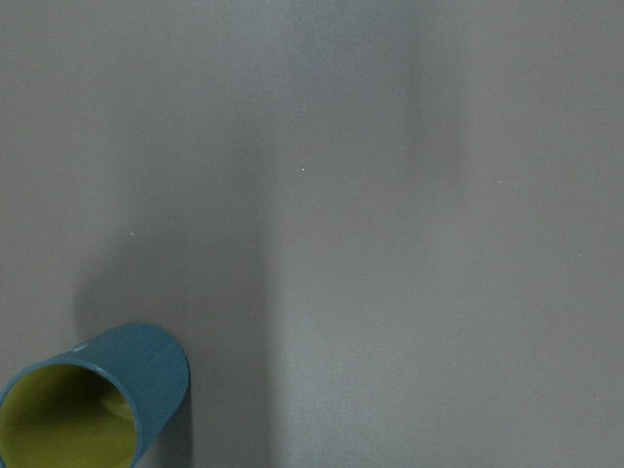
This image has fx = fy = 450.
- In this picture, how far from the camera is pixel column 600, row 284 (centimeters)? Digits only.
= 32.3
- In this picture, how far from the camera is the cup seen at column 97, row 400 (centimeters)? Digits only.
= 33.4
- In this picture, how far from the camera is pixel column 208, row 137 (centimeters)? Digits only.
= 32.9
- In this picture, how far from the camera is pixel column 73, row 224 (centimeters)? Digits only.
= 33.6
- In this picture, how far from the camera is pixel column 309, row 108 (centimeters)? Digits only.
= 32.5
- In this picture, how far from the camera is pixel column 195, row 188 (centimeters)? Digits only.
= 33.1
